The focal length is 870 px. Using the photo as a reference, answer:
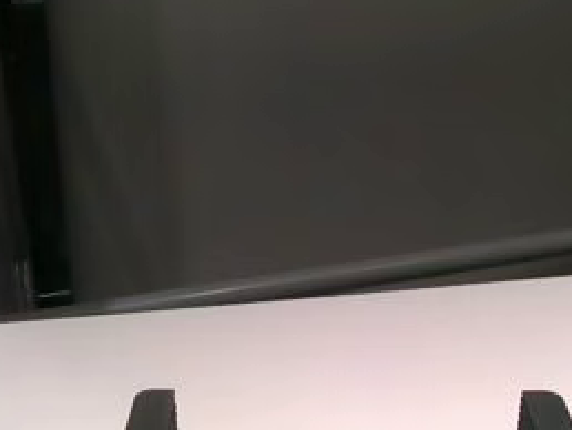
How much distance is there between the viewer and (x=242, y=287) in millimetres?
744

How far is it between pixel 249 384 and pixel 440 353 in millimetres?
91

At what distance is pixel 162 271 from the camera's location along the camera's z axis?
91.6 cm

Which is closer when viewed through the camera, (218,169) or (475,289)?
(475,289)

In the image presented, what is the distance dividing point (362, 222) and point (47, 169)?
13.26 inches

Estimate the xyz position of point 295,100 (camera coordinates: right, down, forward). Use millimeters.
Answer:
(10, -116, 880)

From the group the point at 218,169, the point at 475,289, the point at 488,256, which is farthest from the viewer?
the point at 218,169

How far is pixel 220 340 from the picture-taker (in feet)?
1.403

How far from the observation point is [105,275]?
91.5 centimetres

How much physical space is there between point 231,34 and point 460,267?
1.020 feet

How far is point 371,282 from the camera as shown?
78.1cm

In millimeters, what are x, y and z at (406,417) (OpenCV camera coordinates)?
(50, 84, 363)

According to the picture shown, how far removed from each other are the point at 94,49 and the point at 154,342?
0.469 meters

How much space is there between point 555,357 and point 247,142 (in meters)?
0.527

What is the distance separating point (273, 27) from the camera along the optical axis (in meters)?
0.845

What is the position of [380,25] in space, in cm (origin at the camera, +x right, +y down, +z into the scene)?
(9.6, -19.3, 87.3)

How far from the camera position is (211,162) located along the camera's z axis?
88.3 centimetres

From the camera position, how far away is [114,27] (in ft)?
2.681

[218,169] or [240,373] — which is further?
[218,169]

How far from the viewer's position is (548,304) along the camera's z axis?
0.448 m

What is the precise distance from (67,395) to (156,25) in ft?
1.654

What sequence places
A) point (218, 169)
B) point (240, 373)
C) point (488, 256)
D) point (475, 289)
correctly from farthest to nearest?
point (218, 169) → point (488, 256) → point (475, 289) → point (240, 373)

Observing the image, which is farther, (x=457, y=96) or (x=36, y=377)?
(x=457, y=96)
